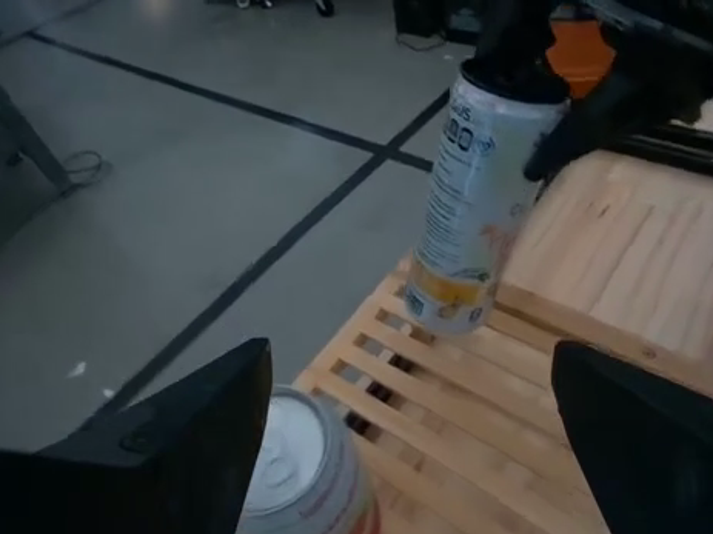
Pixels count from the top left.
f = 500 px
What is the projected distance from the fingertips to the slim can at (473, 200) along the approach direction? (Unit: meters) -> 0.155 m forward.
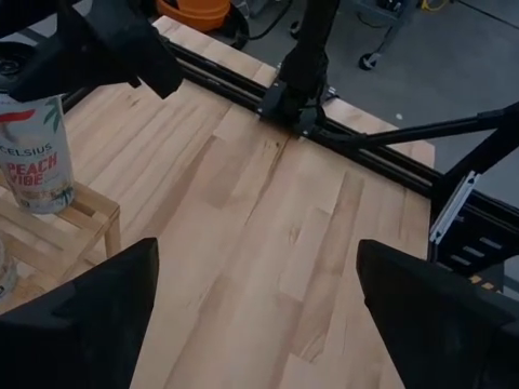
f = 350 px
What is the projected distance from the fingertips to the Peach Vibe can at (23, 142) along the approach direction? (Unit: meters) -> 0.158 m forward.
